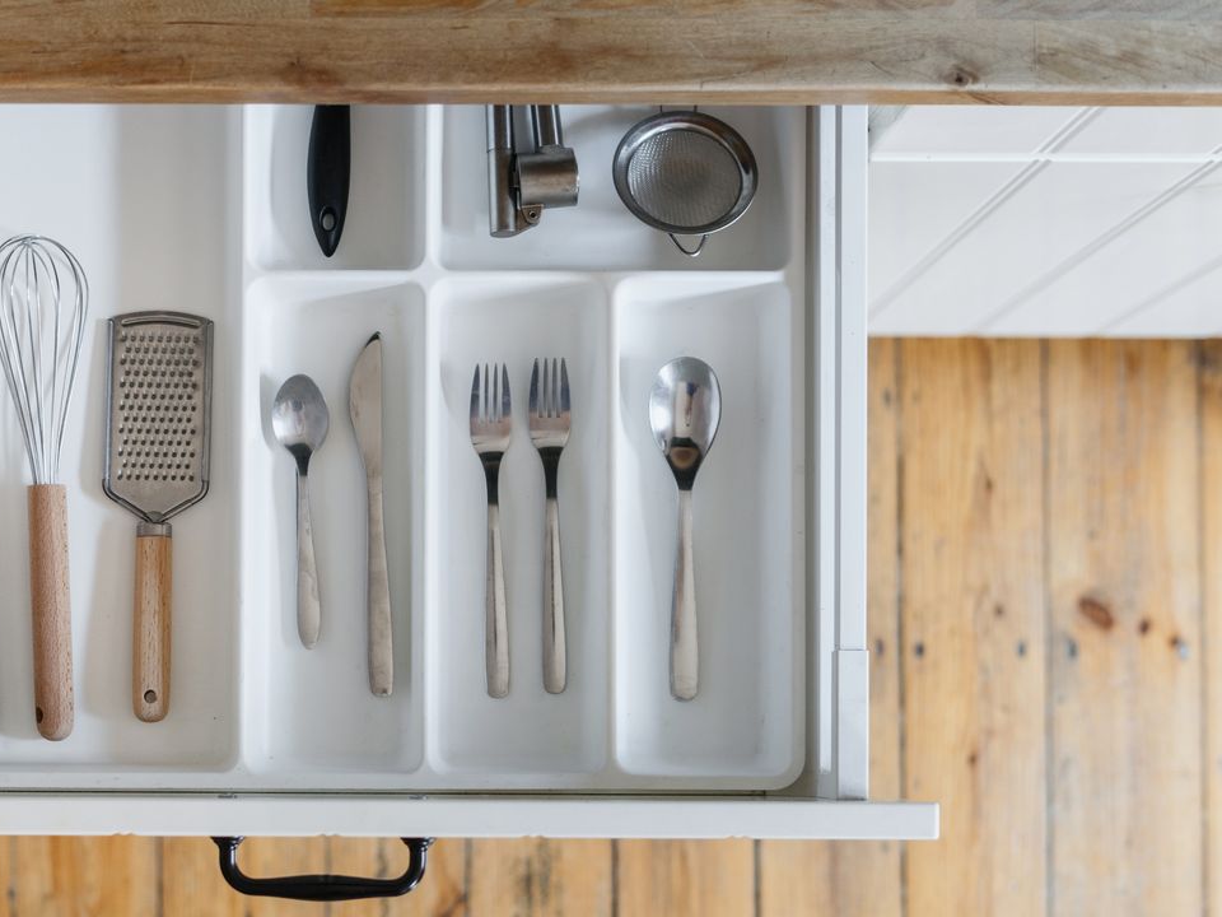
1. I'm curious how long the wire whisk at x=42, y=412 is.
0.285 m.
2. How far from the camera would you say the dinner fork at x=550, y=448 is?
0.865 m.
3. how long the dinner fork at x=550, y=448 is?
0.187 m.
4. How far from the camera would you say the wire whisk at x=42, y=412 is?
0.866 m.
